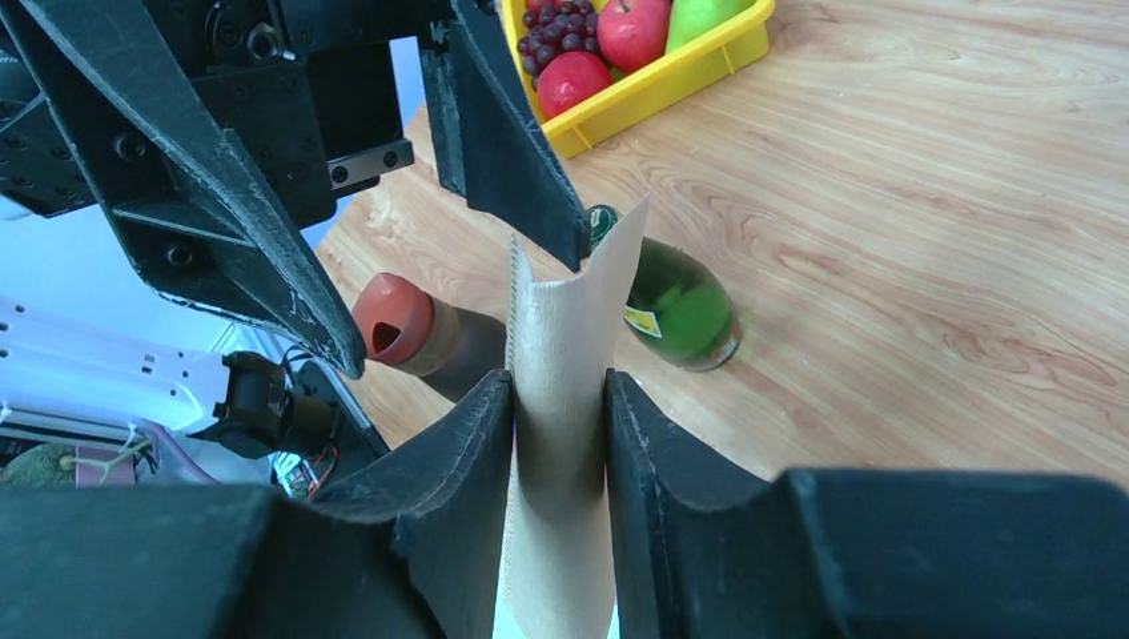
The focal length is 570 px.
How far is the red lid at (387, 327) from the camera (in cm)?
45.6
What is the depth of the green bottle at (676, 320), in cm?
38.2
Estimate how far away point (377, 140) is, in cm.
20.3
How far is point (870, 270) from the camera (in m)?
0.405
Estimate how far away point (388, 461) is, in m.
0.088
